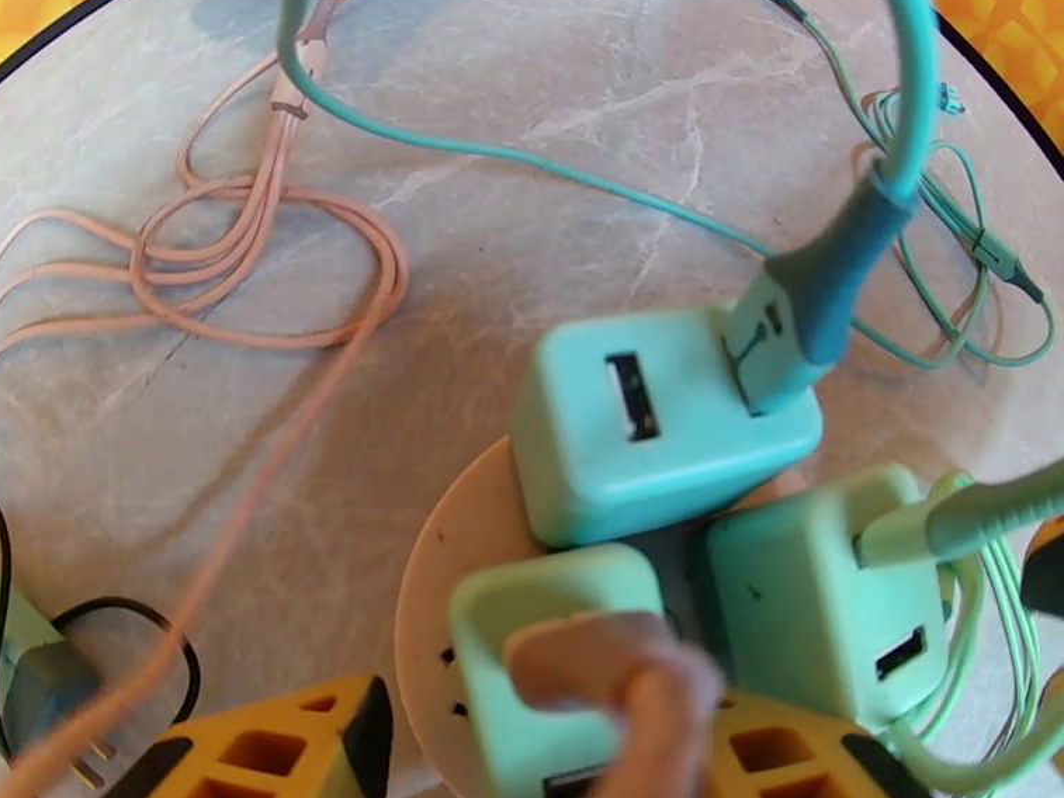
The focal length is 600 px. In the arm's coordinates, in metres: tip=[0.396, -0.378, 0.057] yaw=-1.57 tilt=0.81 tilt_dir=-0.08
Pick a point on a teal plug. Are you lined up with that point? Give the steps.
Teal plug: at (530, 749)
Going straight down, the gripper lands at: (521, 687)
Gap right in the picture ~ -0.002 m
Gap up in the picture ~ -0.005 m
Picture right, in the arm's axes = (cos(yaw), sin(yaw)) = (cos(-1.57), sin(-1.57)) = (0.001, -1.000)
Picture up, in the arm's axes = (-sin(yaw), cos(yaw)) = (1.000, 0.001)
Move = gap right * picture right + gap up * picture up = -0.002 * (0.001, -1.000) + (-0.005) * (1.000, 0.001) = (-0.005, 0.002) m
New position = tip + move = (0.396, -0.378) + (-0.005, 0.002) = (0.391, -0.376) m
Distance to move = sqrt((-0.005)**2 + 0.002**2) = 0.005 m
Lined up (within 0.02 m)? 0.005 < 0.02, so yes
